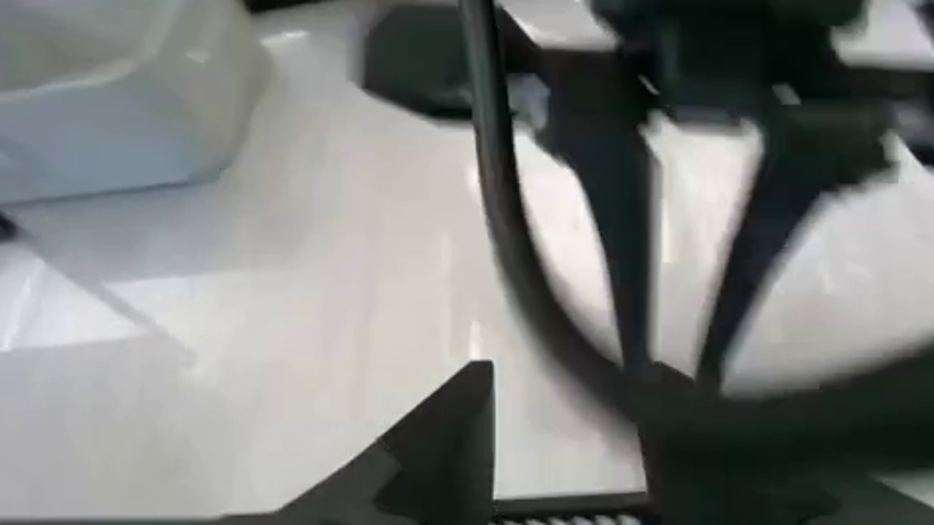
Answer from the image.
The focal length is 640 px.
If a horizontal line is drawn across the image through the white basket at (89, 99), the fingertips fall below it.
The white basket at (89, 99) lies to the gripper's left.
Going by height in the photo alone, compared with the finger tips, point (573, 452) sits lower.
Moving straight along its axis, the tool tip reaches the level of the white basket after 222 millimetres.
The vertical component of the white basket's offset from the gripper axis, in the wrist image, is 31 millimetres up.
